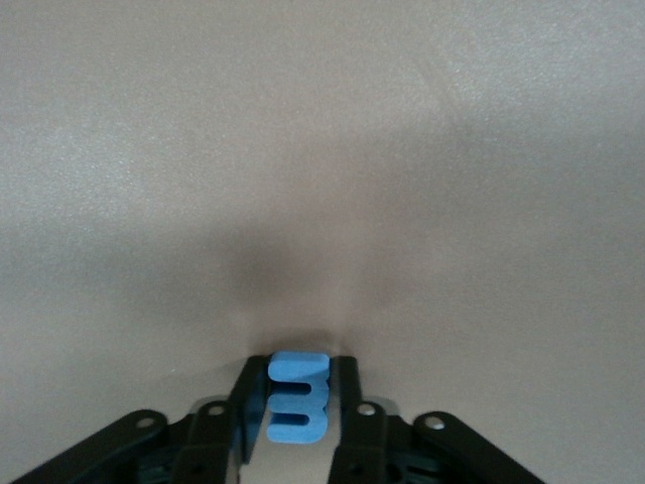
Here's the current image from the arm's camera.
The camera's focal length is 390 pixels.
(1) camera to the point at (275, 382) distance pls
Solution: 0.154 meters
(2) For this image, determine the depth of the point at (69, 411).
Solution: 0.161 meters
(3) Judging from the image, how far is the point at (480, 244) from the point at (443, 245)?
Solution: 0.014 meters
(4) Distance, the point at (69, 411) to the point at (445, 237)?
Solution: 0.168 meters
